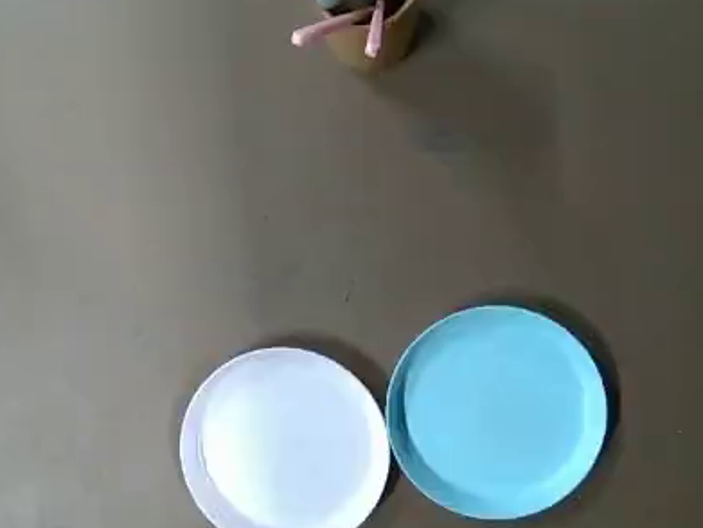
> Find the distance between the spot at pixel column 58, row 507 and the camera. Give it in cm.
62.8 centimetres
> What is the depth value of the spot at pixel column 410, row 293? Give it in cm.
60.2 centimetres
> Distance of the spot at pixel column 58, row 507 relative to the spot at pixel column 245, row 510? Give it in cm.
17.9 centimetres
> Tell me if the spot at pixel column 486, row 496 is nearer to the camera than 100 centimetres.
yes
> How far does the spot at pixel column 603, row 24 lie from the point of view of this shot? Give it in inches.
23.0 inches
